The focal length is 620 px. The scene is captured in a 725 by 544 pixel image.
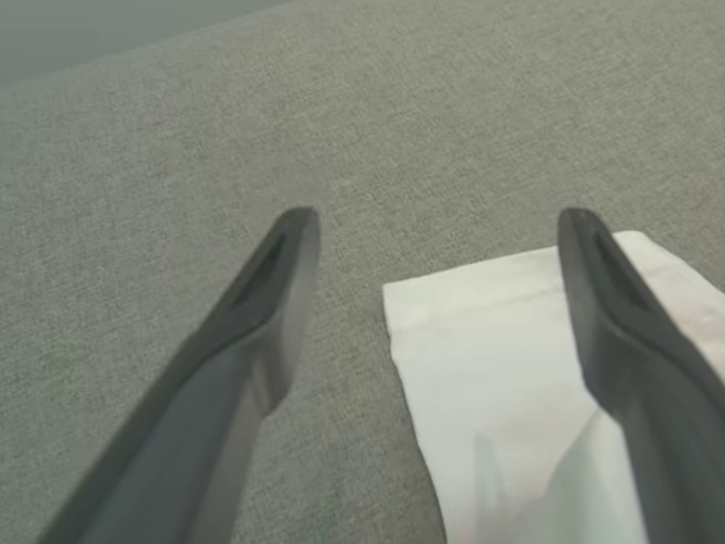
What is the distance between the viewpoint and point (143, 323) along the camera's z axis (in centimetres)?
23.5

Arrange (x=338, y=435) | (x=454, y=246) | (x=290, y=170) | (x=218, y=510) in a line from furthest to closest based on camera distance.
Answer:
(x=290, y=170) > (x=454, y=246) > (x=338, y=435) > (x=218, y=510)

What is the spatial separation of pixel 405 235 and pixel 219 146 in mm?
96

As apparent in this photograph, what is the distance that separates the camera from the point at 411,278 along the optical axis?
235mm

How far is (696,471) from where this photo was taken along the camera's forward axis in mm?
66

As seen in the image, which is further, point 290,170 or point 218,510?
point 290,170

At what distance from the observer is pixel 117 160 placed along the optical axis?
0.276 meters

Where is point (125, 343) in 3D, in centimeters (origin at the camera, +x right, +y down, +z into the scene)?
(-8.5, 2.5, 23.2)

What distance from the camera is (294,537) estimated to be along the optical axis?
19.9 cm

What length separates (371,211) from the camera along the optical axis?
251 millimetres

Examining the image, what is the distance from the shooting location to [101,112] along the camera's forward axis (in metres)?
0.295

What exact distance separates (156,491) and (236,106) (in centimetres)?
24.6

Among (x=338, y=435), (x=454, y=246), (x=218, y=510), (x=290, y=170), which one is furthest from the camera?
(x=290, y=170)

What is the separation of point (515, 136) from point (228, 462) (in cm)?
22.4

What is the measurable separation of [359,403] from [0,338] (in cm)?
13.5

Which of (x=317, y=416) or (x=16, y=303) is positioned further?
(x=16, y=303)

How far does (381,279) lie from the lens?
23.6 cm

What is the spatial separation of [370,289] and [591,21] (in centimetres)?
19.4

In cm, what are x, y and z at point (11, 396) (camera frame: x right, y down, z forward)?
(-12.1, 4.2, 22.7)

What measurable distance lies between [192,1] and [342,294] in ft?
1.550

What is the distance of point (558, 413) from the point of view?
0.204 meters

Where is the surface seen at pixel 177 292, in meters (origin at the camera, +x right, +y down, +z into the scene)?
(-0.069, 0.007, 0.240)

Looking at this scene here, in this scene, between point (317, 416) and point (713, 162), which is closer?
point (317, 416)
